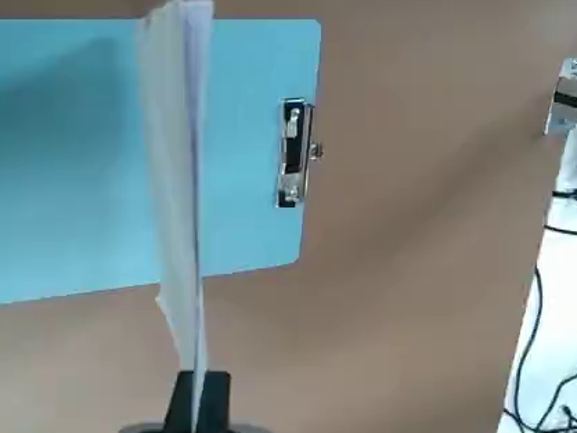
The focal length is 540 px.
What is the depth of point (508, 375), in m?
0.723
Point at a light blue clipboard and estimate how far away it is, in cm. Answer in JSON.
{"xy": [18, 170], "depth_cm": 40.3}
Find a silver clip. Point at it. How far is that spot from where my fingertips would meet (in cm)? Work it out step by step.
Where the fingertips would meet: at (206, 400), depth ≈ 15.6 cm
Silver clip: at (295, 152), depth ≈ 46.6 cm
Forward = object depth - fingertip depth = 46.6 - 15.6 = 31.0 cm
Right of the fingertips ≈ 6.1 cm
Down from the fingertips ≈ -11.4 cm
Distance = √(forward² + right² + down²) = √(31.0² + 6.1² + (-11.4)²) = 33.6 cm
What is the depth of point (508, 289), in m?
0.643
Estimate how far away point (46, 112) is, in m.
0.391
